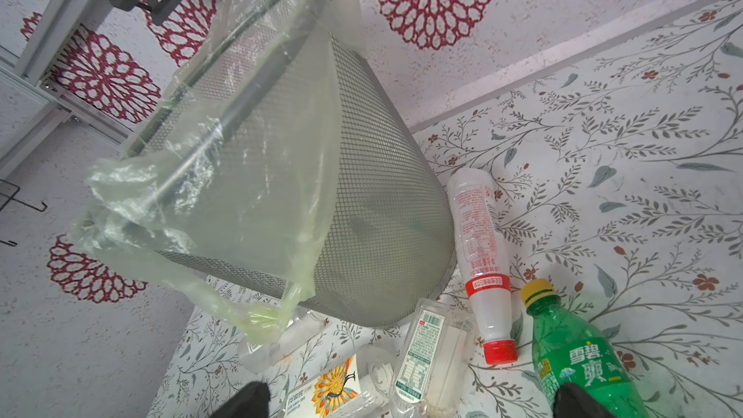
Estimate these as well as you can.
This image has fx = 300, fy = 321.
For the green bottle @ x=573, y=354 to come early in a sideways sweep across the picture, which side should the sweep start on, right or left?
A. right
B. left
A. right
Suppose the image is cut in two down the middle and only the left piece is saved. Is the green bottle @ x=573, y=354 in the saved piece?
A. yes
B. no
B. no
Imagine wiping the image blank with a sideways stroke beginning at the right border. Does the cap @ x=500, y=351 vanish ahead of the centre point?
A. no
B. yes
B. yes
